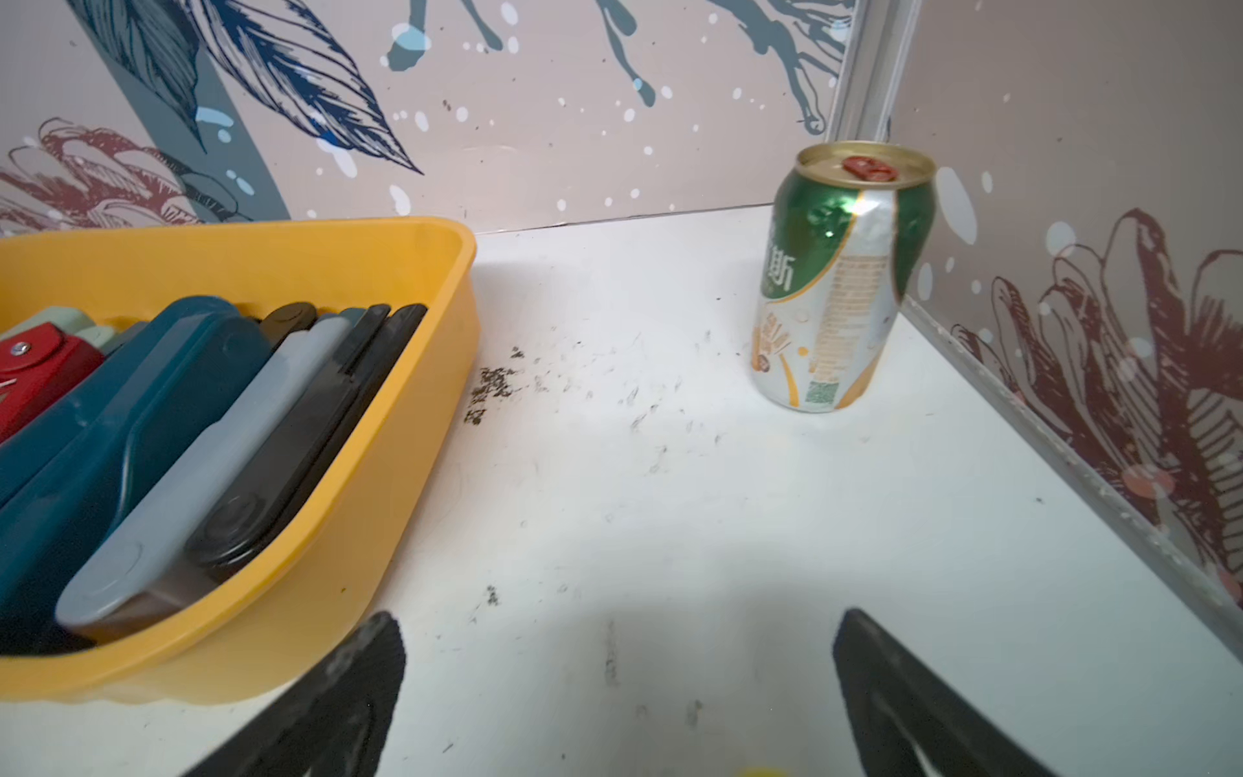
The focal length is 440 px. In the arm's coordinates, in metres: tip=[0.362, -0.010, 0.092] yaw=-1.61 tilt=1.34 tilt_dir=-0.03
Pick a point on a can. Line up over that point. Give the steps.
Can: pixel (856, 198)
Spot straight below the gripper: (634, 742)
Offset right in the picture ~ 0.092 m
Offset up in the picture ~ 0.133 m
Picture right, in the arm's axes = (cos(yaw), sin(yaw)) = (cos(-1.61), sin(-1.61)) = (-0.039, -0.999)
Picture up, in the arm's axes = (-sin(yaw), cos(yaw)) = (0.999, -0.039)
Move = offset right * picture right + offset up * picture up = 0.092 * (-0.039, -0.999) + 0.133 * (0.999, -0.039) = (0.129, -0.097) m
Goal = tip + move = (0.362, -0.010) + (0.129, -0.097) = (0.491, -0.107) m
Distance to move = sqrt(0.129**2 + (-0.097)**2) = 0.161 m
Lined up already (within 0.02 m)? 0.161 >= 0.02, so no
